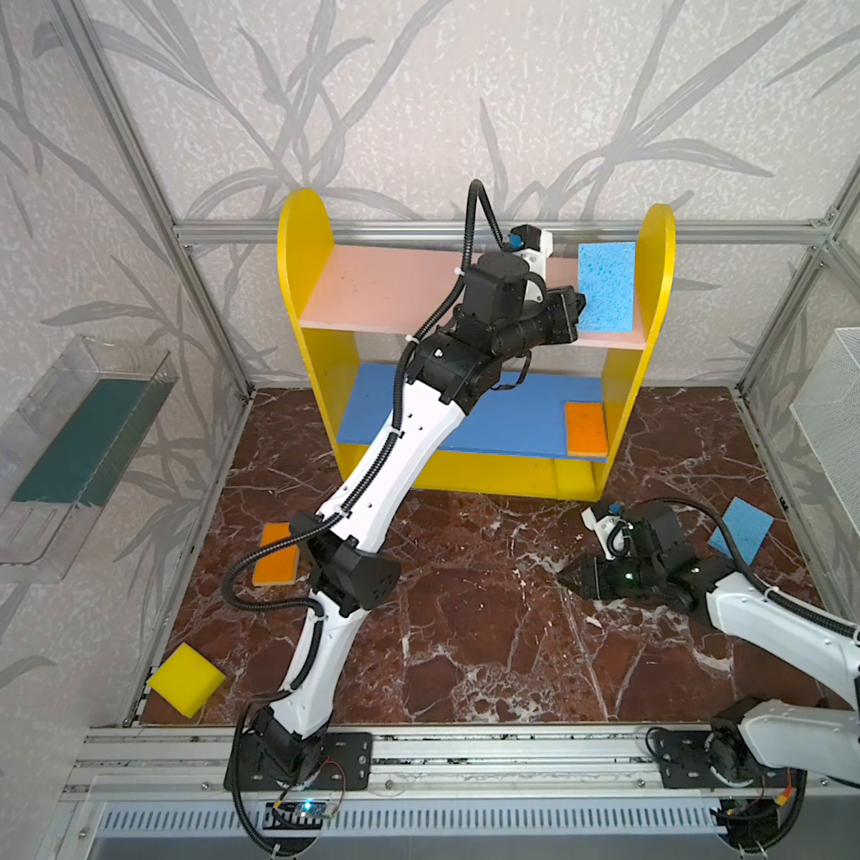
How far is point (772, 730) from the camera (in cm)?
60.0
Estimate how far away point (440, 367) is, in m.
0.56
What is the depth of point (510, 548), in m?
0.97
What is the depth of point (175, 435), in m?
1.02
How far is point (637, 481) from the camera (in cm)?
107.2
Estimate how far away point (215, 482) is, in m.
1.12
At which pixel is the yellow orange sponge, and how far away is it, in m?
(585, 422), 0.959 m
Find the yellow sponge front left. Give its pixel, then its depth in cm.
(187, 679), 80.9 cm
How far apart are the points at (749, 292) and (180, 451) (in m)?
1.20
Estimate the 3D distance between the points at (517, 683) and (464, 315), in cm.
58.1
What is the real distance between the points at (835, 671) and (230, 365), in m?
1.18
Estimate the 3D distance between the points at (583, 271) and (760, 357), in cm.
68.6
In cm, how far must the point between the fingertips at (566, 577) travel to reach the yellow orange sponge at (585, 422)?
27.7
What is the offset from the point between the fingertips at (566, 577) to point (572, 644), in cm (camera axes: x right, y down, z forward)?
1.1, 11.1, 0.1
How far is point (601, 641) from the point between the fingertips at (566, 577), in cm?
12.2
